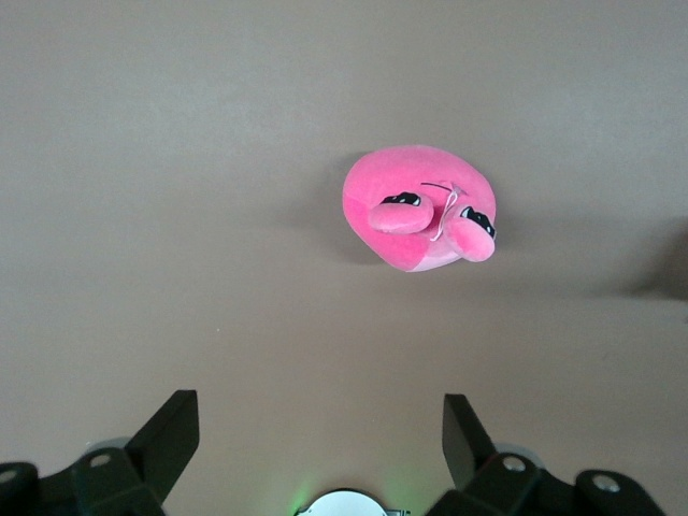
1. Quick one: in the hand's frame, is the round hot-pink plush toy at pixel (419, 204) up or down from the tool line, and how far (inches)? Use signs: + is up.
3.8
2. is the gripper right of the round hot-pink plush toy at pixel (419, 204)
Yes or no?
No.
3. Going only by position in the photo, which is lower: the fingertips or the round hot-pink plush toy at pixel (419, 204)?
The fingertips.
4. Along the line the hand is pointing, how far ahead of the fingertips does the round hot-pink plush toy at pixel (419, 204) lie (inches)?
9.4
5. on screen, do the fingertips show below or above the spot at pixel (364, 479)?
Above.
